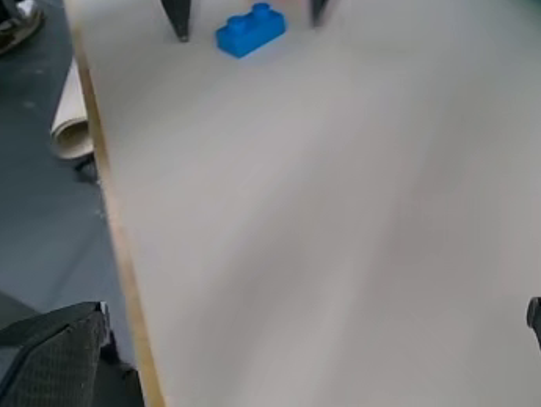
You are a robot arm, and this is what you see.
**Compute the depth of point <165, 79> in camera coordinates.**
The camera is 28.4 centimeters from point <165, 79>.

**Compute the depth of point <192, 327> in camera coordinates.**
The camera is 18.3 centimeters from point <192, 327>.

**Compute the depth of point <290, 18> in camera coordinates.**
The camera is 31.3 centimeters from point <290, 18>.

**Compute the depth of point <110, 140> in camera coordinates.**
The camera is 25.5 centimeters from point <110, 140>.

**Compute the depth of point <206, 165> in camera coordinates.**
The camera is 23.9 centimeters from point <206, 165>.

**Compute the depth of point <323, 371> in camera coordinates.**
The camera is 16.8 centimeters from point <323, 371>.

